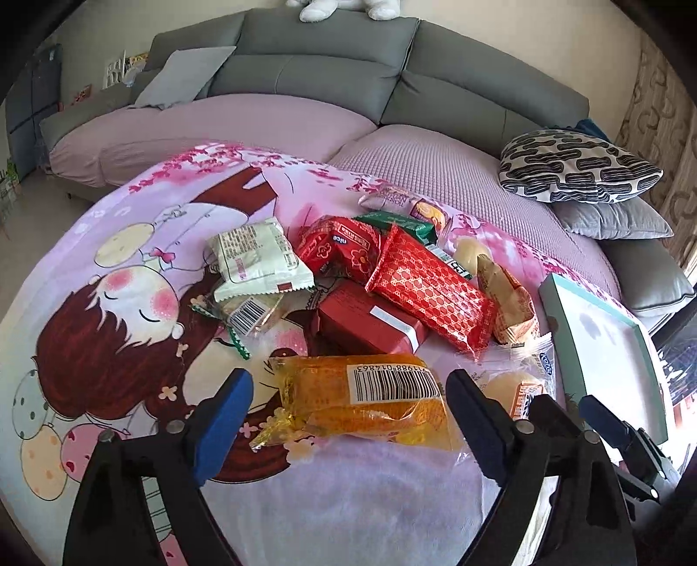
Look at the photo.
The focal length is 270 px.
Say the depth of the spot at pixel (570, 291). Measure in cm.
26.3 cm
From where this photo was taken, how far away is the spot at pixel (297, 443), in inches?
5.4 in
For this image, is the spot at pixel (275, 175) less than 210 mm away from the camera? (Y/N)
N
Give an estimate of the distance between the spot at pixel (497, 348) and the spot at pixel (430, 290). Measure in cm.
7.2 cm
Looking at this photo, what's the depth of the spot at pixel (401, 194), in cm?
27.3 cm
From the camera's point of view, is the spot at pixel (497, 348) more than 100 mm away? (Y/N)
Y
